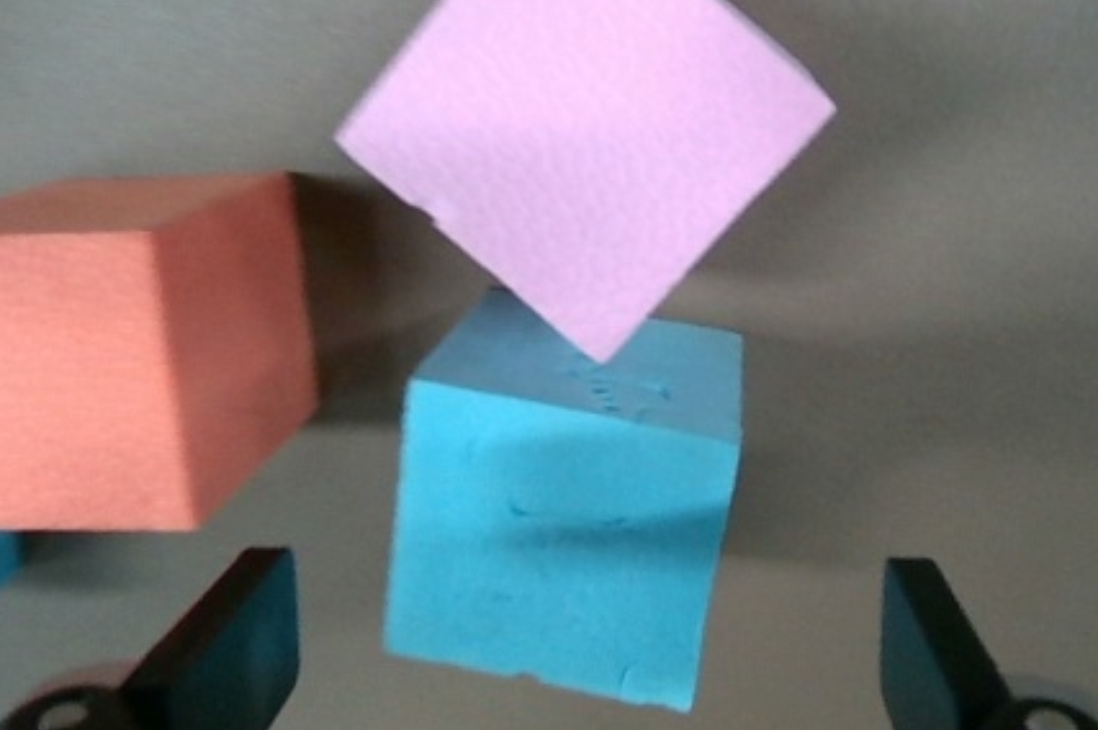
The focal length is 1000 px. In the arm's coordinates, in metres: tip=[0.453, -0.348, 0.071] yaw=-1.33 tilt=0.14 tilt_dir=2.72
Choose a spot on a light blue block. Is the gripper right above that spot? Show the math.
Light blue block: pixel (569, 484)
Going straight down, the gripper lands at: (607, 544)
Gap right in the image ≈ -0.006 m
Gap up in the image ≈ 0.012 m
Image right, in the arm's axes = (cos(yaw), sin(yaw)) = (cos(-1.33), sin(-1.33)) = (0.238, -0.971)
Image up, in the arm's axes = (-sin(yaw), cos(yaw)) = (0.971, 0.238)
Move = gap right × image right + gap up × image up = -0.006 × (0.238, -0.971) + 0.012 × (0.971, 0.238) = (0.010, 0.009) m
Goal = tip + move = (0.453, -0.348) + (0.010, 0.009) = (0.463, -0.339) m
Length of the move = √(0.010² + 0.009²) = 0.013 m
Lined up (within 0.02 m)? 0.013 < 0.02, so yes
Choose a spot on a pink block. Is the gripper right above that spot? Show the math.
Pink block: pixel (585, 111)
Going straight down, the gripper lands at: (607, 544)
Gap right in the image ≈ 0.000 m
Gap up in the image ≈ 0.080 m
Image right, in the arm's axes = (cos(yaw), sin(yaw)) = (cos(-1.33), sin(-1.33)) = (0.238, -0.971)
Image up, in the arm's axes = (-sin(yaw), cos(yaw)) = (0.971, 0.238)
Move = gap right × image right + gap up × image up = 0.000 × (0.238, -0.971) + 0.080 × (0.971, 0.238) = (0.078, 0.019) m
Goal = tip + move = (0.453, -0.348) + (0.078, 0.019) = (0.531, -0.329) m
Length of the move = √(0.078² + 0.019²) = 0.080 m
Lined up (within 0.02 m)? 0.080 ≥ 0.02, so no
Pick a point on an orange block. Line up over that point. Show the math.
Orange block: pixel (88, 350)
Going straight down, the gripper lands at: (607, 544)
Gap right in the image ≈ -0.094 m
Gap up in the image ≈ 0.038 m
Image right, in the arm's axes = (cos(yaw), sin(yaw)) = (cos(-1.33), sin(-1.33)) = (0.238, -0.971)
Image up, in the arm's axes = (-sin(yaw), cos(yaw)) = (0.971, 0.238)
Move = gap right × image right + gap up × image up = -0.094 × (0.238, -0.971) + 0.038 × (0.971, 0.238) = (0.015, 0.100) m
Goal = tip + move = (0.453, -0.348) + (0.015, 0.100) = (0.468, -0.248) m
Length of the move = √(0.015² + 0.100²) = 0.101 m
Lined up already (within 0.02 m)? 0.101 ≥ 0.02, so no
